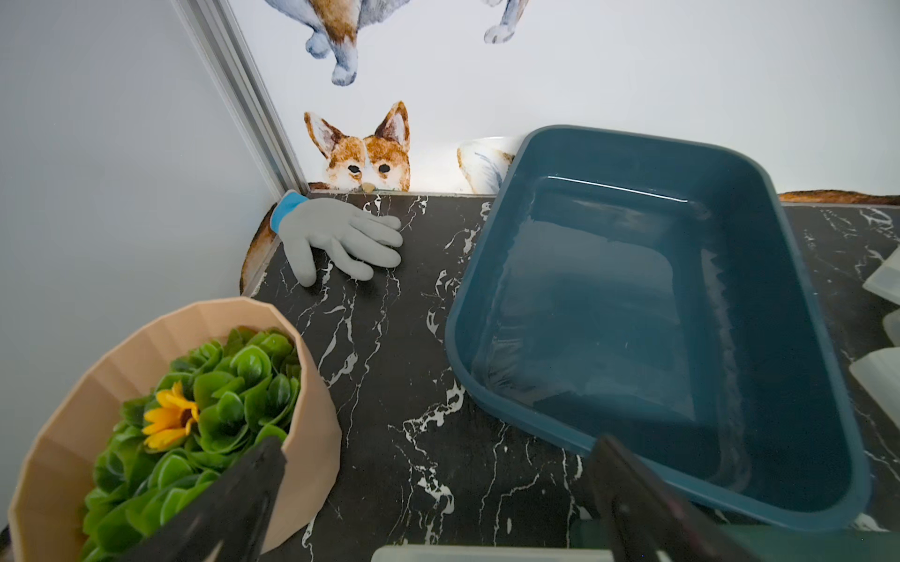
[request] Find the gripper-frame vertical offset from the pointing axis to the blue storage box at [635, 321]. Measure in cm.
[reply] 8.9 cm down
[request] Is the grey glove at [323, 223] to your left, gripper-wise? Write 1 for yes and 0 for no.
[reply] 1
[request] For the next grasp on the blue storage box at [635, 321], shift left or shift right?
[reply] right
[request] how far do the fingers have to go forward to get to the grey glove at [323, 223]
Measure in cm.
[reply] 30.6 cm
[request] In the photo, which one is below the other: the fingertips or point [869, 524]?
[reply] point [869, 524]
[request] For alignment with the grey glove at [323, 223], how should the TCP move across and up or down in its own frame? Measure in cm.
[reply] 14.1 cm left, then 3.4 cm down
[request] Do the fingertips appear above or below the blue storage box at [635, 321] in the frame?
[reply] below
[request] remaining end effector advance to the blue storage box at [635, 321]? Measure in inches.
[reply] 7.5 in
